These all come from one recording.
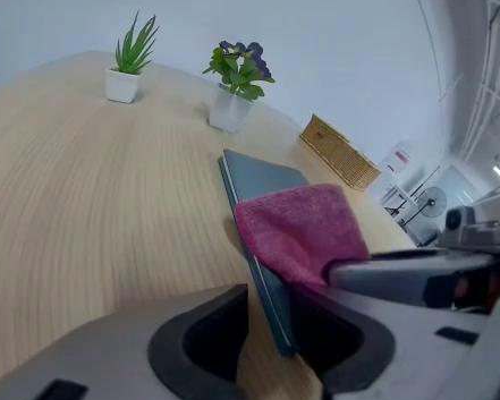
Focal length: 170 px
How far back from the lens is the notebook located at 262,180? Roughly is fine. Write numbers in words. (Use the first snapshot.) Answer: twenty-one centimetres
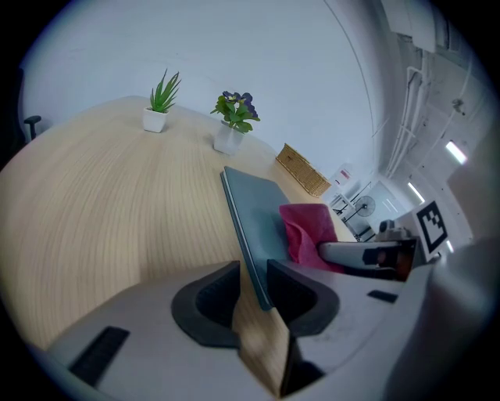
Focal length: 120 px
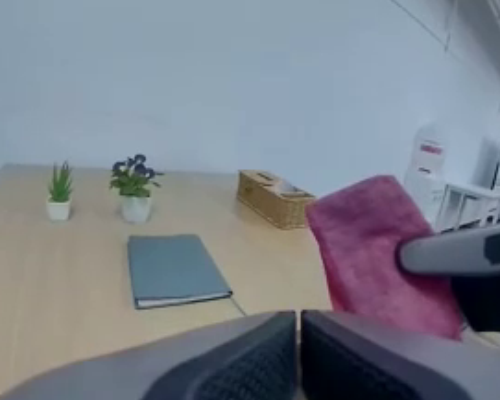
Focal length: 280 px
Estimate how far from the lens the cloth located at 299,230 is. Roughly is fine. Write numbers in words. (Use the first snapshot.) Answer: eleven centimetres
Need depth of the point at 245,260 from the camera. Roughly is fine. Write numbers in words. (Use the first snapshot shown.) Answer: thirteen centimetres
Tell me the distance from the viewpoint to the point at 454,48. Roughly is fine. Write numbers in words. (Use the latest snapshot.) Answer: two hundred nine centimetres
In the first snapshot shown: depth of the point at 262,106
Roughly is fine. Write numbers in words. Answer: seventy-four centimetres
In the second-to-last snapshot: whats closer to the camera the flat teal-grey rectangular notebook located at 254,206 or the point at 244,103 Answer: the flat teal-grey rectangular notebook located at 254,206
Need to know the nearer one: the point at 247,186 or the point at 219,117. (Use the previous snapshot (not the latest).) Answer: the point at 247,186
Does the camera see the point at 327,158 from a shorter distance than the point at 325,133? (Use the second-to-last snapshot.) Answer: no
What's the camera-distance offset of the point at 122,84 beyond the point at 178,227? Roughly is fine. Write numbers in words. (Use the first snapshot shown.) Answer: six centimetres
